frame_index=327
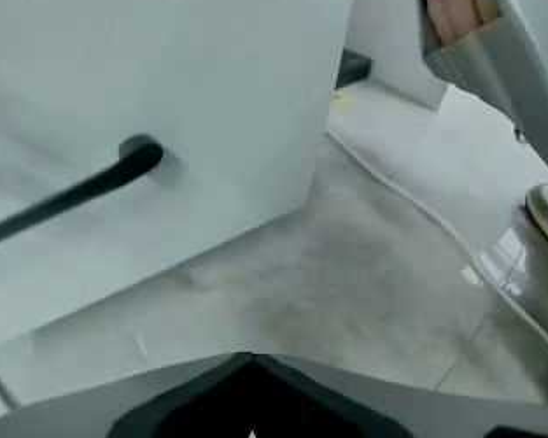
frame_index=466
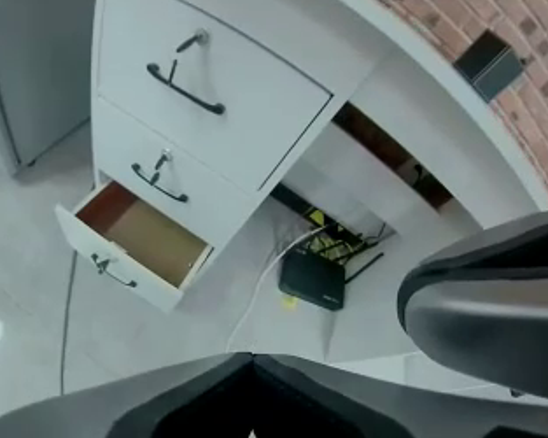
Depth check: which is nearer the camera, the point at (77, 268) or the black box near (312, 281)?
point at (77, 268)
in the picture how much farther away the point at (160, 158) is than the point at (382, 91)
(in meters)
0.123
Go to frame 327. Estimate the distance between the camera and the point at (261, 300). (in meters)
0.236
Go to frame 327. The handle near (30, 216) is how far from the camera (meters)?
0.059
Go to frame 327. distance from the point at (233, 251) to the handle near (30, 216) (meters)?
0.213
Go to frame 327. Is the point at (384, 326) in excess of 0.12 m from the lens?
Yes.
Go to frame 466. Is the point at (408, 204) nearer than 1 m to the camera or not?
Yes.
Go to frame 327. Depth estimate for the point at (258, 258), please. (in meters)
0.265
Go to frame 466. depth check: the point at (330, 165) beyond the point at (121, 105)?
Yes.
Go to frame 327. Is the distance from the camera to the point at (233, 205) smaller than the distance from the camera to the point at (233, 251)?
Yes.
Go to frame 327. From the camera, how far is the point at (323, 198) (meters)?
0.329
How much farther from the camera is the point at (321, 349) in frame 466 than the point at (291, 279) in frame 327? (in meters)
0.584
